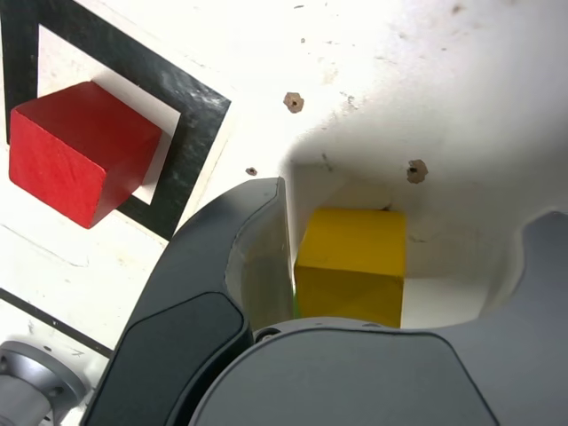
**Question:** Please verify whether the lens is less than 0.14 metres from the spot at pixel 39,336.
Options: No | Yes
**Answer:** No

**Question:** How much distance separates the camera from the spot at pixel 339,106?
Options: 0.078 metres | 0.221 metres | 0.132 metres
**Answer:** 0.132 metres

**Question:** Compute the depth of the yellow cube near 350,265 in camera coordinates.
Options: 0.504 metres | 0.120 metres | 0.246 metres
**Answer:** 0.120 metres

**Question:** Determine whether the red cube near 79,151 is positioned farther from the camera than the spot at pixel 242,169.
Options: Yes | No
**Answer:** No

